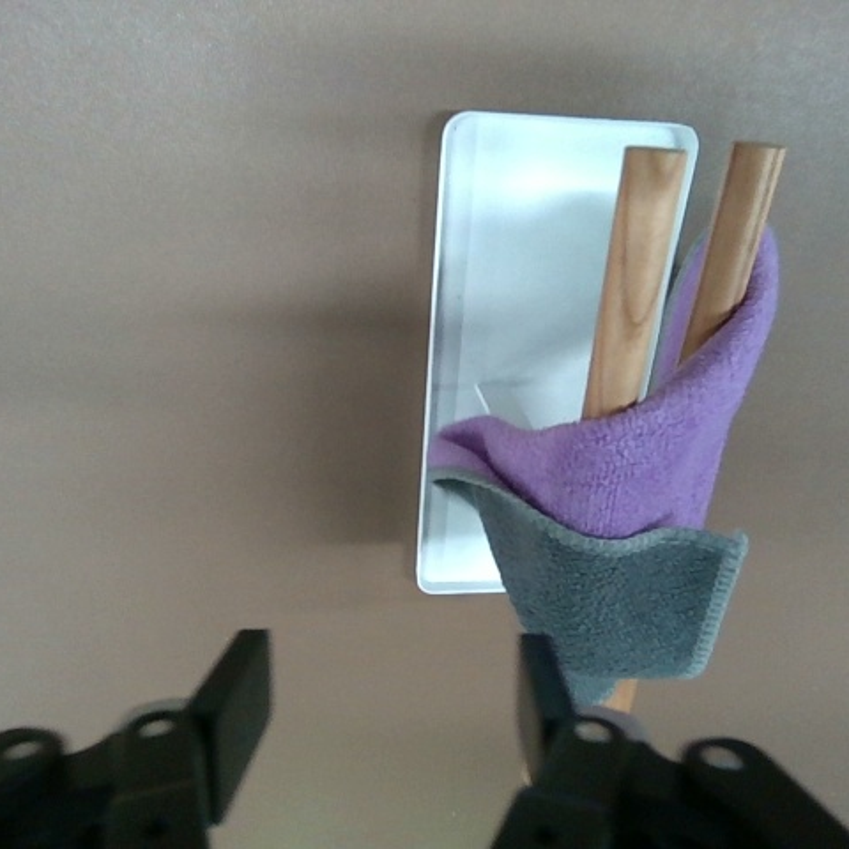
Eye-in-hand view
The gripper needs to line up with the towel at x=646, y=469; what side-to-side move does that take? Use cm.
right: 7.0
The towel at x=646, y=469: how far in front of the fingers, along the direction the hand points? Use cm.
3.7
